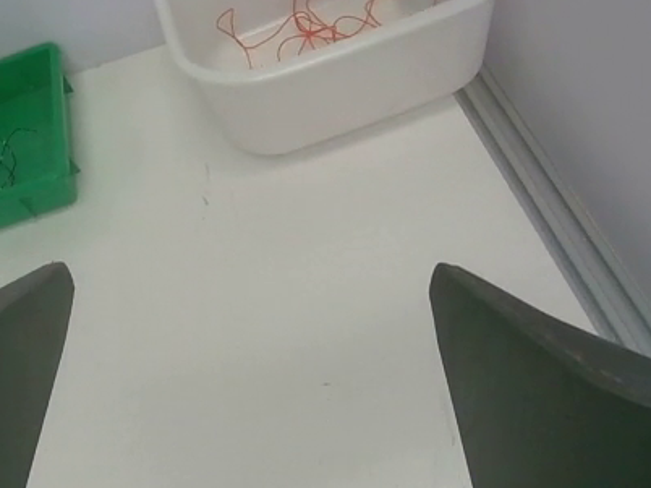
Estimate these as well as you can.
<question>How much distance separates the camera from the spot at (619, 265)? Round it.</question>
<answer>58cm</answer>
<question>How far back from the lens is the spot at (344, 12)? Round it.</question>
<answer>81cm</answer>
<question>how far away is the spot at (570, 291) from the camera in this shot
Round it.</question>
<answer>56cm</answer>
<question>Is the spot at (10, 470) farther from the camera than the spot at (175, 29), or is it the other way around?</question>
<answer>the spot at (175, 29)</answer>
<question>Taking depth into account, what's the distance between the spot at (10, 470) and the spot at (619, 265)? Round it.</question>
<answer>56cm</answer>
